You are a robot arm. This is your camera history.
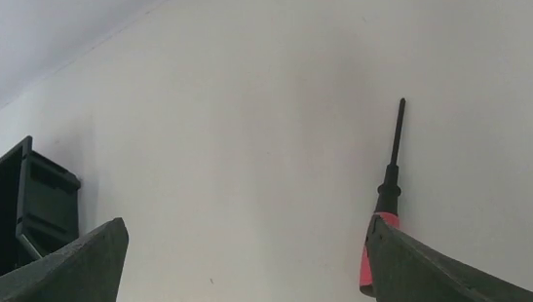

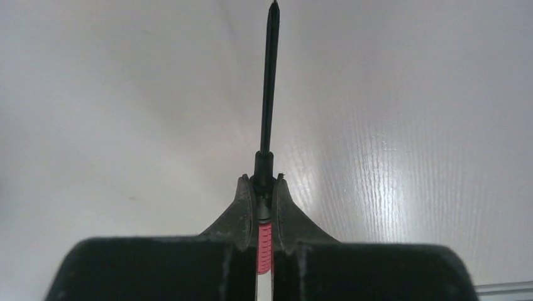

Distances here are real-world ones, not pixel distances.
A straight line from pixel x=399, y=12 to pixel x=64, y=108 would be 22.7 cm long.
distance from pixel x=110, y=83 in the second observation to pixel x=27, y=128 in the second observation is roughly 9.0 cm
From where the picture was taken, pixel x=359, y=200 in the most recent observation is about 23.7 cm away.
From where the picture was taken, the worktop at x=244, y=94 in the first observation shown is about 41.9 cm away.
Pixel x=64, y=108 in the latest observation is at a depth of 19.4 cm.
